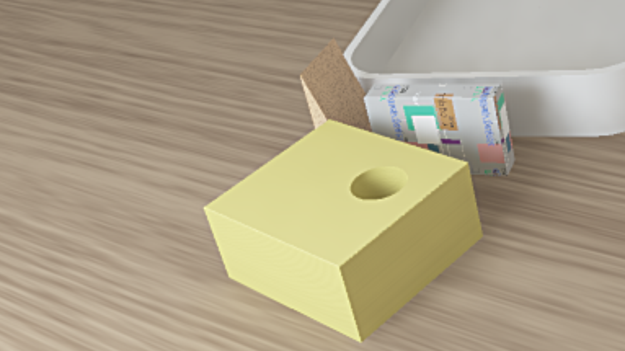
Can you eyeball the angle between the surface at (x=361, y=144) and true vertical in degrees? approximately 90 deg
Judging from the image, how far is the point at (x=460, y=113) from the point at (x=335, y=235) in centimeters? approximately 16.8 cm
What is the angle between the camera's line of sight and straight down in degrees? approximately 59 deg
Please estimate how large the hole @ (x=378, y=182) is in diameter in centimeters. approximately 4.1 cm
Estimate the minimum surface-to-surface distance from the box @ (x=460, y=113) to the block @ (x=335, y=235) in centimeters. approximately 2.9 cm
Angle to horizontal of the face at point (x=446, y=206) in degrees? approximately 90 deg
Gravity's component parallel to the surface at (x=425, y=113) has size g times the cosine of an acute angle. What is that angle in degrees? approximately 0 deg
